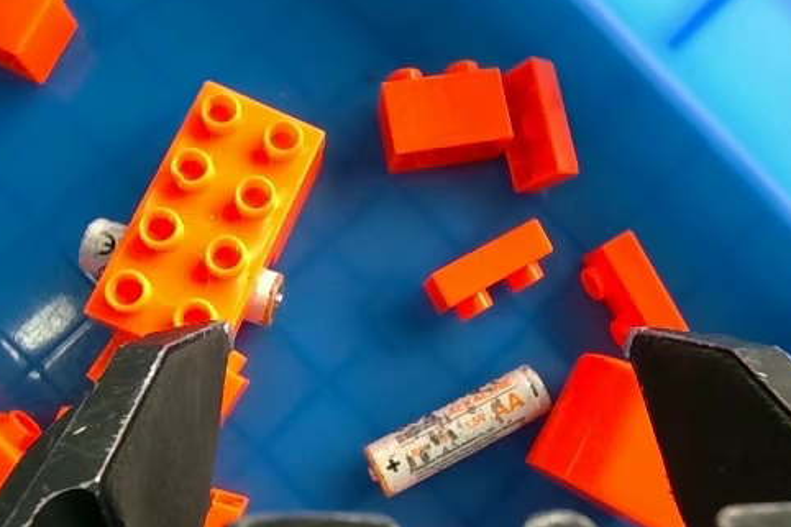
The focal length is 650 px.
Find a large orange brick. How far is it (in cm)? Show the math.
Pixel: (207, 209)
Edge pixels: (146, 193), (272, 260)
Apparent size = √((272 − 146)² + (260 − 193)²) = 143 px
True size ≈ 3.1 cm
Distance from the camera = focal length × true size ÷ apparent size = 650 × 3.1 ÷ 143 = 14.1 cm
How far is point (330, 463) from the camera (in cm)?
16.1
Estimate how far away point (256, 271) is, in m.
0.143
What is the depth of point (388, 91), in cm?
15.6
